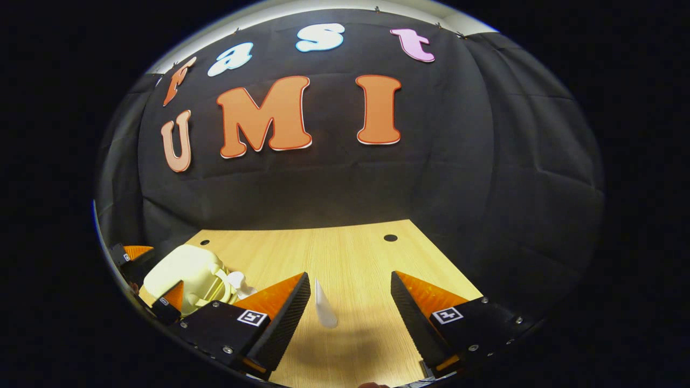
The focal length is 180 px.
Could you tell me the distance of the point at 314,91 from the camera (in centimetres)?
48.0

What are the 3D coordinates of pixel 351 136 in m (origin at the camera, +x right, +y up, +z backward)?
(0.020, 0.246, -0.572)

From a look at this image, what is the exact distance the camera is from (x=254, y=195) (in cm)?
63.1

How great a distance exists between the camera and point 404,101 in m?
0.527

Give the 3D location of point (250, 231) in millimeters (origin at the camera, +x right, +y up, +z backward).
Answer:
(-443, -174, -716)

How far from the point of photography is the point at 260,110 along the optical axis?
48.0 cm

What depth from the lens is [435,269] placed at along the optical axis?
0.425 metres

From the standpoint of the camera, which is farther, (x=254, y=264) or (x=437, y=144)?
(x=437, y=144)

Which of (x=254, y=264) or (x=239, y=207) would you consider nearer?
(x=254, y=264)

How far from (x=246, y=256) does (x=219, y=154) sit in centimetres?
45.6

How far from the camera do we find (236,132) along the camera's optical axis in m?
0.499

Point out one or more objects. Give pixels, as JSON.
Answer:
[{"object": "tube", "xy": [323, 307]}, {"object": "suitcase", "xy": [183, 275]}]

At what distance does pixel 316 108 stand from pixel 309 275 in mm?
600

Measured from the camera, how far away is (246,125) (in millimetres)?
496

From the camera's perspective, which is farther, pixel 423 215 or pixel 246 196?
pixel 423 215

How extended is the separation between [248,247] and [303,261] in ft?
0.852

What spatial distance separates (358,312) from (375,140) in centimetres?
60.1

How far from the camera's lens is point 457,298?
0.079m
